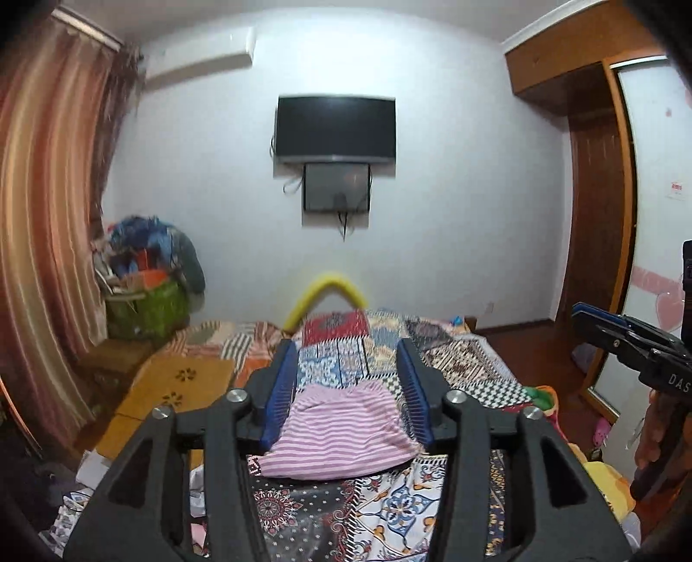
Comparing pixel 196,188 and pixel 313,438, the smaller distance from the camera belongs to pixel 313,438.
Comparing pixel 419,75 and pixel 495,363, the smaller distance from the camera belongs to pixel 495,363.
Comparing pixel 222,423 and pixel 378,269, the smaller distance from the camera belongs to pixel 222,423.
From where the picture was taken, pixel 457,179 is about 1.6 m away.
